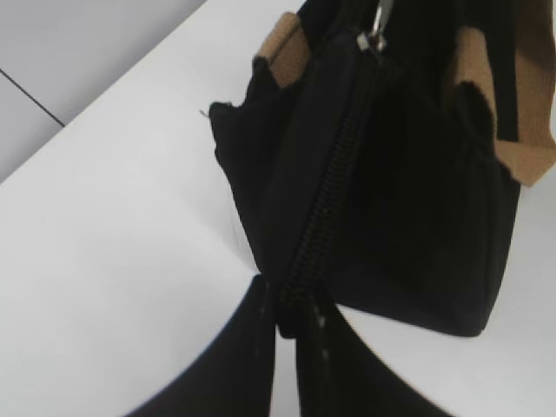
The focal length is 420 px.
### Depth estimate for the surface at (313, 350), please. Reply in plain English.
Seen from the camera, the surface at (313, 350) lies at a depth of 0.082 meters.

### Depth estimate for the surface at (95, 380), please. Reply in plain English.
Seen from the camera, the surface at (95, 380) lies at a depth of 0.292 meters.

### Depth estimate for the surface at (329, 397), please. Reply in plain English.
Seen from the camera, the surface at (329, 397) lies at a depth of 0.066 meters.

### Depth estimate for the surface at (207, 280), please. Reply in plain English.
Seen from the camera, the surface at (207, 280) lies at a depth of 0.305 meters.

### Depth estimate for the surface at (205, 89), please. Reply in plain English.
Seen from the camera, the surface at (205, 89) lies at a depth of 0.391 meters.

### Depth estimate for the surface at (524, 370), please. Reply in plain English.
Seen from the camera, the surface at (524, 370) lies at a depth of 0.236 meters.

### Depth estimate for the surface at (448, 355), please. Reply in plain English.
The camera is separated from the surface at (448, 355) by 0.248 meters.

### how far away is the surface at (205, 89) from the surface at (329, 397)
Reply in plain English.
The vector from the surface at (329, 397) to the surface at (205, 89) has a length of 0.357 meters.

